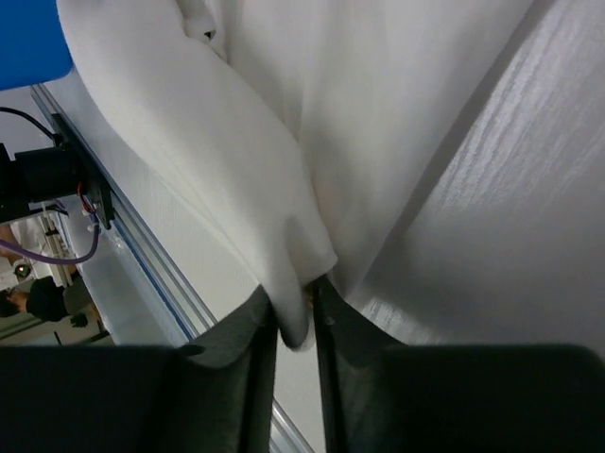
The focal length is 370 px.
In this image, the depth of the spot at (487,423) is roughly 0.03 metres.
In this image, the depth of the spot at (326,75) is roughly 0.12 metres.
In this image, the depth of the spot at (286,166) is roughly 0.13 metres.
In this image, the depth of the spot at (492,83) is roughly 0.08 metres.
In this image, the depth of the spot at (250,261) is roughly 0.13 metres.
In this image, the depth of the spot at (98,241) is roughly 0.56 metres.
